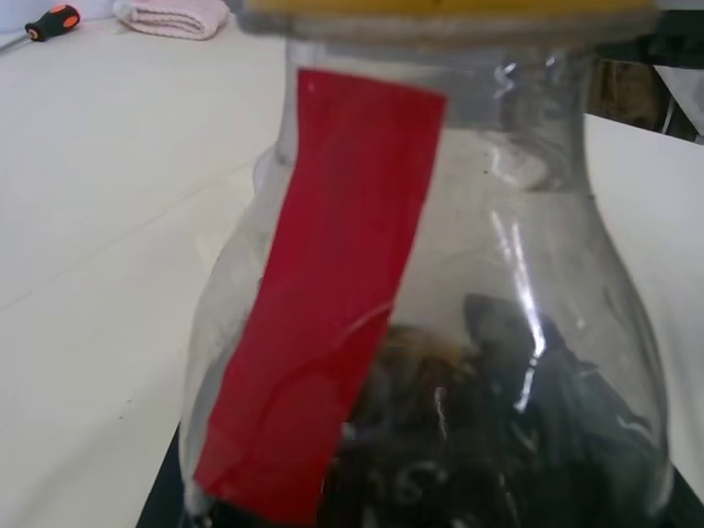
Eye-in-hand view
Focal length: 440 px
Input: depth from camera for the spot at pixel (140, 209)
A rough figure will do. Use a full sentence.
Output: The camera sees the spot at pixel (140, 209) at a depth of 28 cm.
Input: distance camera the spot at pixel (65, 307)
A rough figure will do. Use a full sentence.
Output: Seen from the camera, the spot at pixel (65, 307) lies at a depth of 22 cm.
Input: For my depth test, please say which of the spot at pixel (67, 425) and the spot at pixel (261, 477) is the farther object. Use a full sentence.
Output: Of the spot at pixel (67, 425) and the spot at pixel (261, 477), the camera is farther from the spot at pixel (67, 425).
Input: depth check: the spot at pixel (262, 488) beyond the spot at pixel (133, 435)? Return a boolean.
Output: false
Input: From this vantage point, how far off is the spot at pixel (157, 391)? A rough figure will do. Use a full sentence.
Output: The distance between the camera and the spot at pixel (157, 391) comes out to 19 cm.
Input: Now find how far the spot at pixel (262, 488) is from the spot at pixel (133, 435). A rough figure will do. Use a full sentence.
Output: The real-world distance between the spot at pixel (133, 435) and the spot at pixel (262, 488) is approximately 13 cm.
